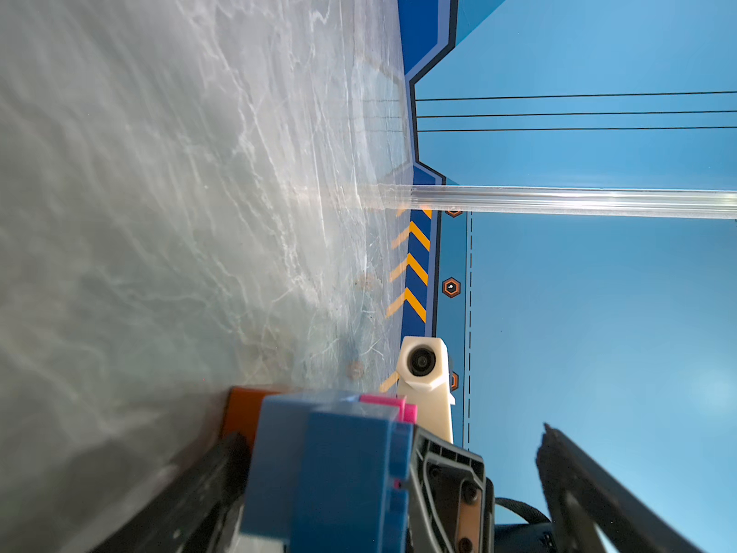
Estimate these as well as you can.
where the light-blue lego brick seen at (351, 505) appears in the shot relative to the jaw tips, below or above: Below.
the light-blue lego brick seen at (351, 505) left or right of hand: Left.
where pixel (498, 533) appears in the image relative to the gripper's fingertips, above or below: Below.
